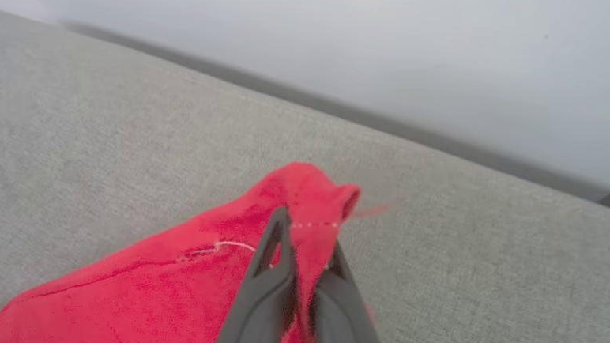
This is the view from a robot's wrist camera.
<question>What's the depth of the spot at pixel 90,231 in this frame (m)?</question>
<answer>0.259 m</answer>
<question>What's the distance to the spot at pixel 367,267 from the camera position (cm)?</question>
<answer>24.2 cm</answer>
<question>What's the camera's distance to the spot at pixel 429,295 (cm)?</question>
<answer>23.4 cm</answer>
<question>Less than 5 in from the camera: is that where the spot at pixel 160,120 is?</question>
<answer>No</answer>
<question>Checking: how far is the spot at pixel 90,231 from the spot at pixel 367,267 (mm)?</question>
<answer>185 mm</answer>
